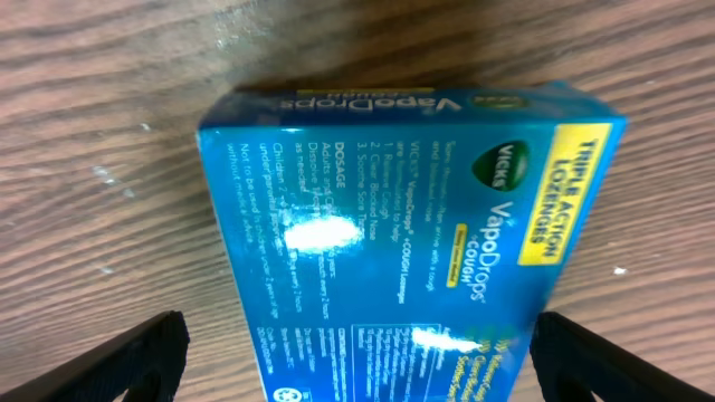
Which one's further back, the point at (x=634, y=178) or the point at (x=66, y=32)?
Answer: The point at (x=634, y=178)
Of the point at (x=201, y=217) and the point at (x=430, y=220), which lies nearer to the camera?
Answer: The point at (x=430, y=220)
Give me the depth of the point at (x=658, y=362).
Answer: 6.3in
From this vantage point, how far off is the point at (x=112, y=287)?
Answer: 4.9in
the depth at the point at (x=603, y=169)?
Answer: 2.8in
